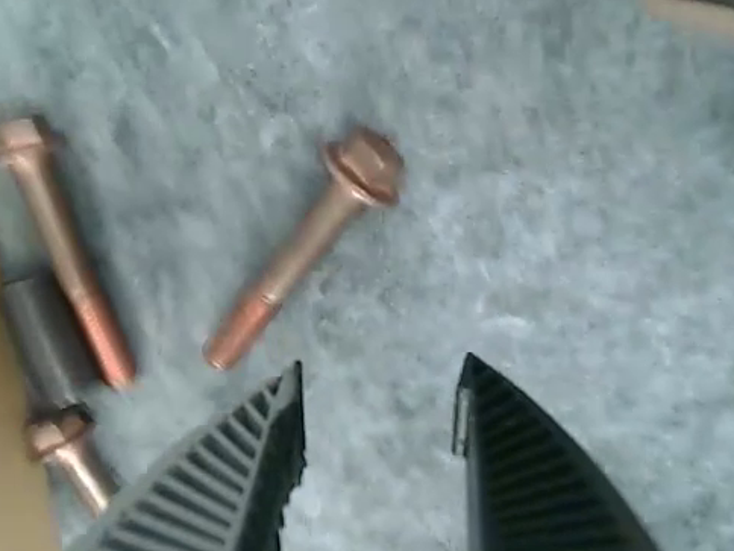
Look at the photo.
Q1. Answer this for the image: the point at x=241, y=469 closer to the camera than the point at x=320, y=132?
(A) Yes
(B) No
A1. (A) Yes

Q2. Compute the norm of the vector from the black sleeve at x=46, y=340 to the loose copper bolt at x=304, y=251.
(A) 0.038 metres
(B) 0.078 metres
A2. (B) 0.078 metres

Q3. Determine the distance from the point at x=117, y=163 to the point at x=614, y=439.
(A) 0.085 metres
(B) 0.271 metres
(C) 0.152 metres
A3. (C) 0.152 metres

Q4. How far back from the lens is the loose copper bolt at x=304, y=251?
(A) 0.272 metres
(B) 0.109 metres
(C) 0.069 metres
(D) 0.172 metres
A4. (D) 0.172 metres

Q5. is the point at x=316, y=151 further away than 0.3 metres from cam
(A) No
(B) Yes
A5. (A) No

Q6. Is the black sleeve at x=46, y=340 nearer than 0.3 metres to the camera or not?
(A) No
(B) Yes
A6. (B) Yes

